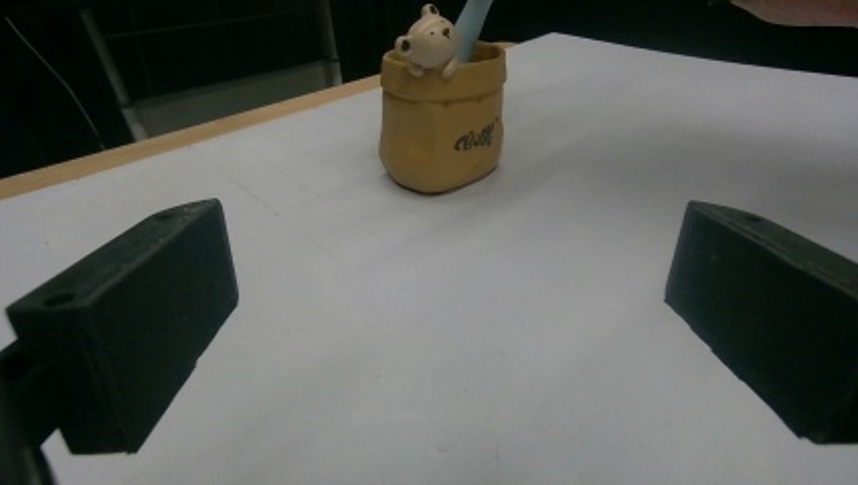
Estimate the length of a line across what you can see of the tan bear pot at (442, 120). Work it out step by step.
Physical span: about 7.3 cm
Opposite edges: (384, 116), (501, 119)
Span in pixels = sqrt((501 - 384)^2 + (119 - 116)^2) = 117 px
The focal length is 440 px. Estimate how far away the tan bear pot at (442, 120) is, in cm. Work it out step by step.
Depth = focal length * physical span / span in pixels = 440 * 7.3 / 117 = 27.5 cm
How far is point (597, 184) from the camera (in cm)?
28.7
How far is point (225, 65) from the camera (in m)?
1.546
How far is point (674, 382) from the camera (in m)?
0.164
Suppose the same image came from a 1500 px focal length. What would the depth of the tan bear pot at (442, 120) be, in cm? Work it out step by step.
Depth = focal length * physical span / span in pixels = 1500 * 7.3 / 117 = 93.6 cm
